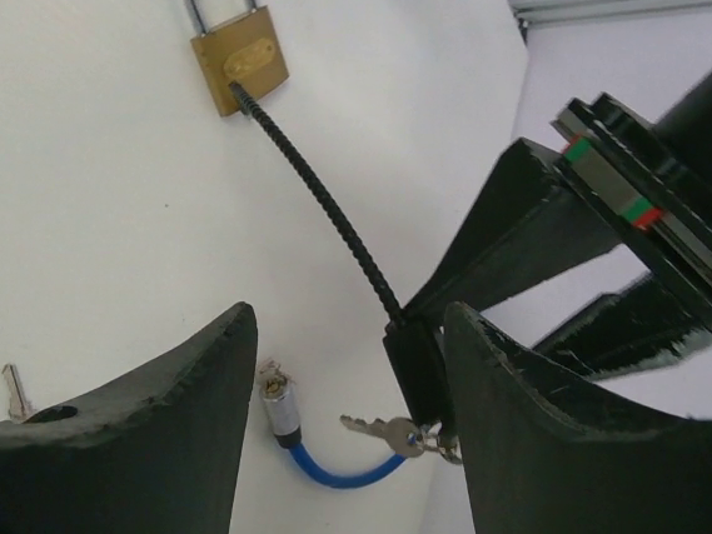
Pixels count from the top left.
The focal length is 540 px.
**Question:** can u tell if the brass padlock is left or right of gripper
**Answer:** left

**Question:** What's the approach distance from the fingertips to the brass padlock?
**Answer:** about 230 millimetres

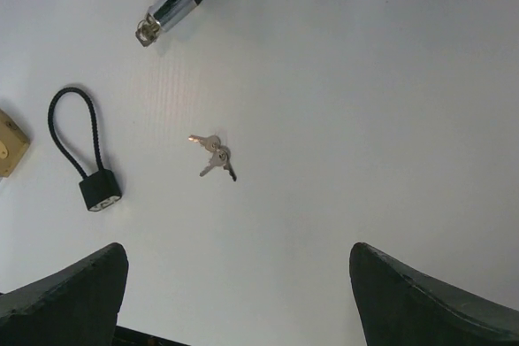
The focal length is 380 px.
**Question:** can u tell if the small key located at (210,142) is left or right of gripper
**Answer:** left

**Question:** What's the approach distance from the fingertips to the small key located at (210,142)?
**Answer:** about 182 millimetres

